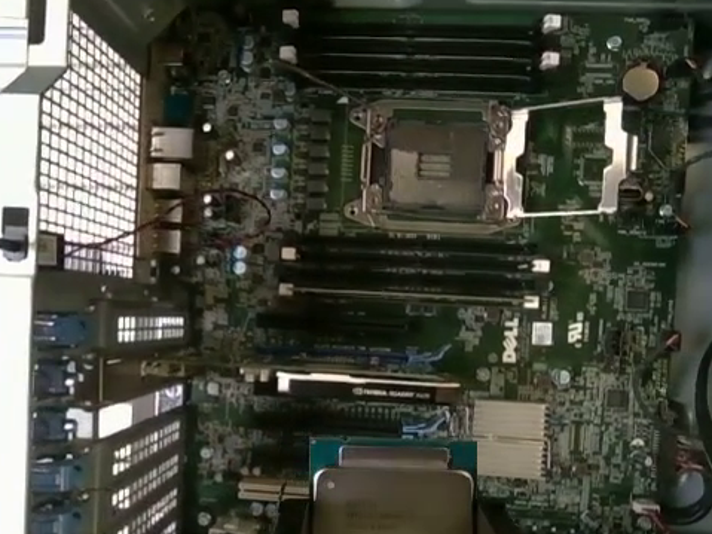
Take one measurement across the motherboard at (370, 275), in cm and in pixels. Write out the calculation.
True size ≈ 29.3 cm
Opposite edges: (179, 272), (674, 280)
Apparent size = sqrt((674 - 179)^2 + (280 - 272)^2) = 495 px
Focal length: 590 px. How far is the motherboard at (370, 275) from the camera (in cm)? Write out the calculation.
Depth = focal length * true size / apparent size = 590 * 29.3 / 495 = 34.9 cm
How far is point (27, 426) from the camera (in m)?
0.213
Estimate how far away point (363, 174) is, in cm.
34.6
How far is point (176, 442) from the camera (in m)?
0.349
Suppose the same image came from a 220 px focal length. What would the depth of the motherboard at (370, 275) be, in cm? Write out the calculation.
Depth = focal length * true size / apparent size = 220 * 29.3 / 495 = 13.0 cm
